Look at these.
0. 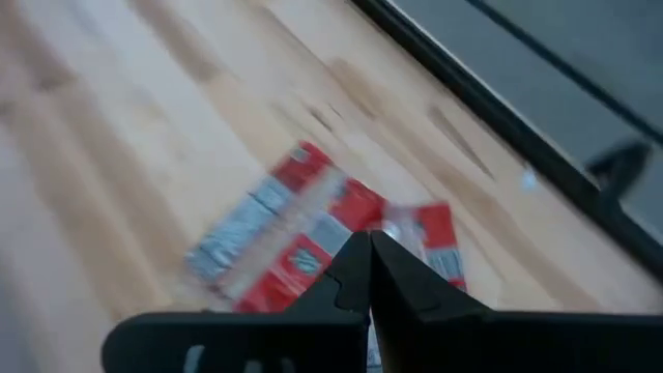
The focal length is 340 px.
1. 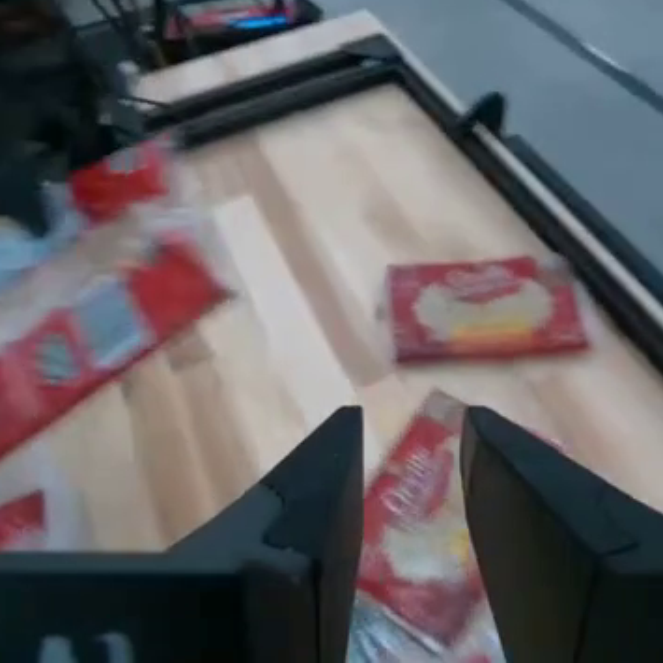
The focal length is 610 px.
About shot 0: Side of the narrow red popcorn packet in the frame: left.
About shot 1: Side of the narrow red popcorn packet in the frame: right.
